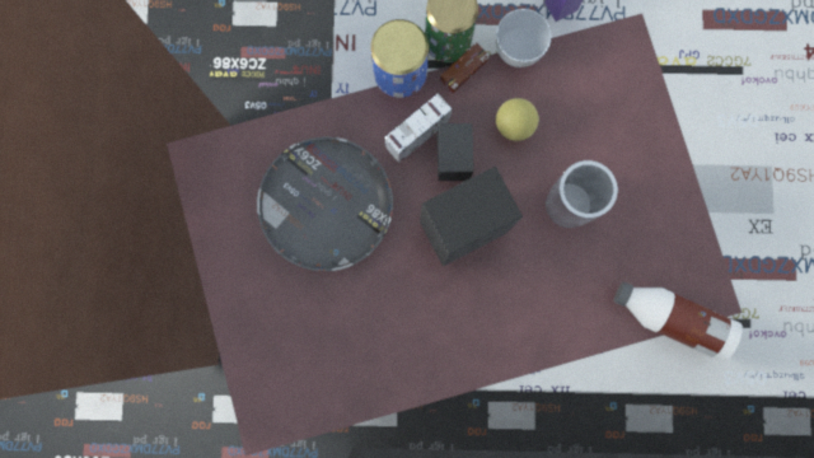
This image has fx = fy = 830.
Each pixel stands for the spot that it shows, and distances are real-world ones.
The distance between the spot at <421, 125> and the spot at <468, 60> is 13 centimetres.
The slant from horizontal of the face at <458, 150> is 0°.
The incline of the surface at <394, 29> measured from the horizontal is 1°.
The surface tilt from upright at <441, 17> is 89°.
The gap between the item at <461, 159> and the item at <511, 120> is 4 centimetres.
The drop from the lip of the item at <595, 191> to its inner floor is 12 centimetres.
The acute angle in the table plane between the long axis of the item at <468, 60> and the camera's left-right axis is 44°.
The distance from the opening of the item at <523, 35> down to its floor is 5 centimetres.
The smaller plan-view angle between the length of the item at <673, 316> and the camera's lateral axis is 25°.
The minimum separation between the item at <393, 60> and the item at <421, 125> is 3 centimetres.
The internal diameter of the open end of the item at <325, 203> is 18 centimetres.
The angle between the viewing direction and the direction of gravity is 7°.
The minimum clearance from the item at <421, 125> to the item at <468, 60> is 3 centimetres.
